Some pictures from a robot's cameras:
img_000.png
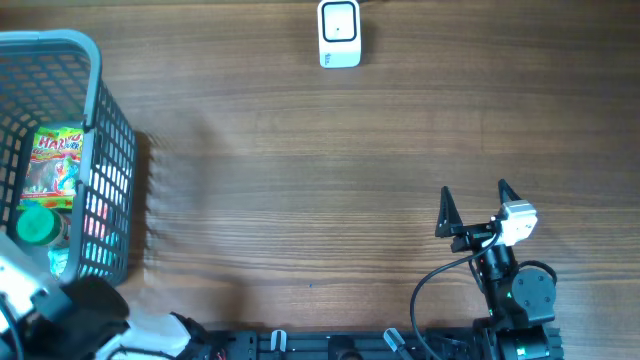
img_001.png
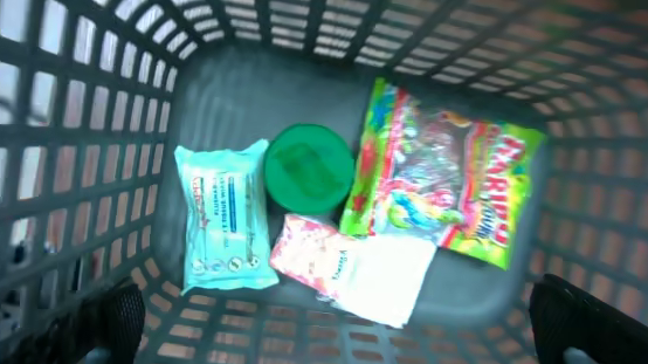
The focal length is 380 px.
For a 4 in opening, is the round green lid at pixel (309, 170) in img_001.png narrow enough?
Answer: yep
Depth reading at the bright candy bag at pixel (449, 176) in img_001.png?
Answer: 13.1 in
